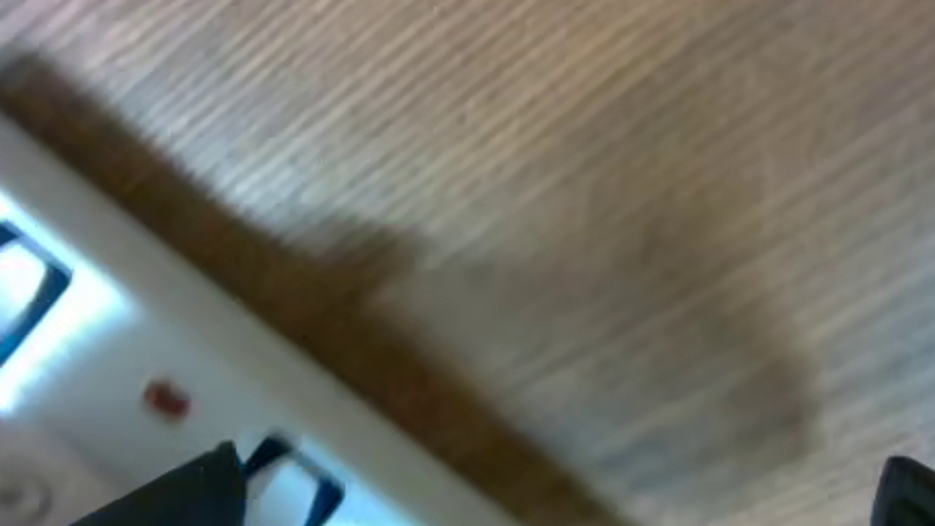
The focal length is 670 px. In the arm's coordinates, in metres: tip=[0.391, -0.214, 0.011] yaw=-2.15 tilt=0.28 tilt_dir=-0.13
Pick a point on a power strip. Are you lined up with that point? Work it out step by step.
Power strip: at (52, 411)
Spot straight below the gripper: (572, 425)
Error right in the picture ≈ -0.085 m
Error up in the picture ≈ 0.004 m
Picture right, in the arm's axes = (cos(yaw), sin(yaw)) = (cos(-2.15), sin(-2.15)) = (-0.547, -0.837)
Picture up, in the arm's axes = (-sin(yaw), cos(yaw)) = (0.837, -0.547)
Move = error right × picture right + error up × picture up = -0.085 × (-0.547, -0.837) + 0.004 × (0.837, -0.547) = (0.050, 0.069) m
Goal = tip + move = (0.391, -0.214) + (0.050, 0.069) = (0.441, -0.145) m
Distance to move = √(0.050² + 0.069²) = 0.085 m
Lined up (within 0.02 m)? 0.085 ≥ 0.02, so no
